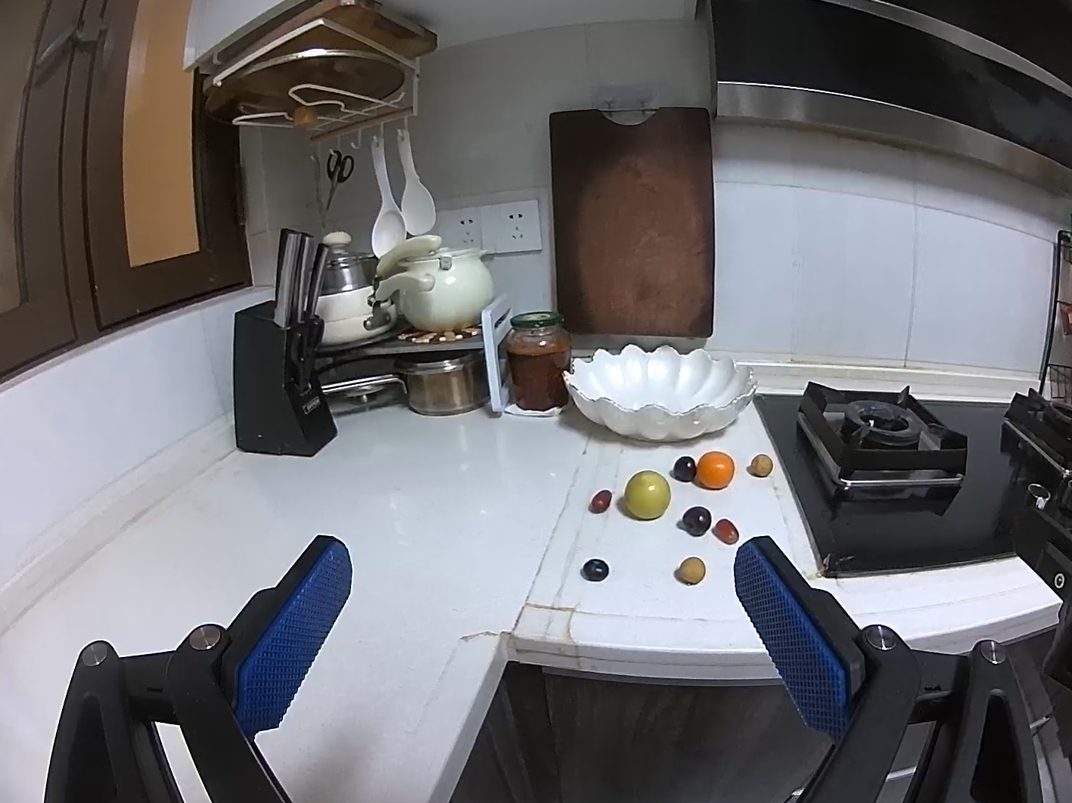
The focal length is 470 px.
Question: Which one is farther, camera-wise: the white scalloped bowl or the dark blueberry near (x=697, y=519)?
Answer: white scalloped bowl

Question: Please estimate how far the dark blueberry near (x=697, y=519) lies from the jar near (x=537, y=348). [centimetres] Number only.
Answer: 37.0

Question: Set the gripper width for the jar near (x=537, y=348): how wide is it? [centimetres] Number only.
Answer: 9.6

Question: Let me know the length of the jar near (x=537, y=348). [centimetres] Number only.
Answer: 15.2

